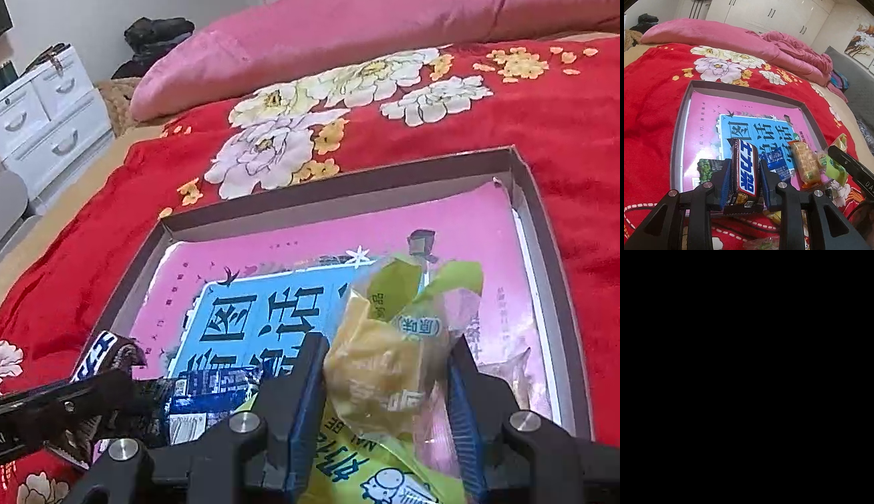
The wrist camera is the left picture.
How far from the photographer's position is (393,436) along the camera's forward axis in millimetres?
97

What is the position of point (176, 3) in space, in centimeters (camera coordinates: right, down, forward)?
(-98.0, -163.1, 229.9)

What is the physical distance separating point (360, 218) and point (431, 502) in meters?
0.23

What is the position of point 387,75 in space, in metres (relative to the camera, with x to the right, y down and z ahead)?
(0.087, -0.211, 0.455)

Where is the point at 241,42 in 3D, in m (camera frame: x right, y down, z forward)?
(-0.134, -0.363, 0.654)

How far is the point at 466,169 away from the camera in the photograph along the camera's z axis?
25.8 cm

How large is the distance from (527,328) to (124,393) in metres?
0.20

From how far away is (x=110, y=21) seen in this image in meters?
1.88

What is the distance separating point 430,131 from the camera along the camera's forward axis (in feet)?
1.06

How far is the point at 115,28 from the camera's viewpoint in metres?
1.91

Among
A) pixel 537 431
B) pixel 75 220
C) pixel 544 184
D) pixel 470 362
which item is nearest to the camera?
pixel 537 431

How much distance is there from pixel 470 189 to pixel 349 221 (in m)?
0.09

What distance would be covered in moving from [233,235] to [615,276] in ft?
0.92

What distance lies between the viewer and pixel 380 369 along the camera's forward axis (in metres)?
0.10

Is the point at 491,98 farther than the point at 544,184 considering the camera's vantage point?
Yes

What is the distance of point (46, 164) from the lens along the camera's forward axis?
1311mm

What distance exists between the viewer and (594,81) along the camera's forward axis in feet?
0.94

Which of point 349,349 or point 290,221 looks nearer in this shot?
point 349,349

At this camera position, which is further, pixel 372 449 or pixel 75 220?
pixel 75 220

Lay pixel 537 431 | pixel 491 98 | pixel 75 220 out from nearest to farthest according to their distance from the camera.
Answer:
pixel 537 431 → pixel 491 98 → pixel 75 220

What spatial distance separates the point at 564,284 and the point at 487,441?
11.7 centimetres

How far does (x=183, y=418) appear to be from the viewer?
0.20 m

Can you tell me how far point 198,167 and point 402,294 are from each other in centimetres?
41.8
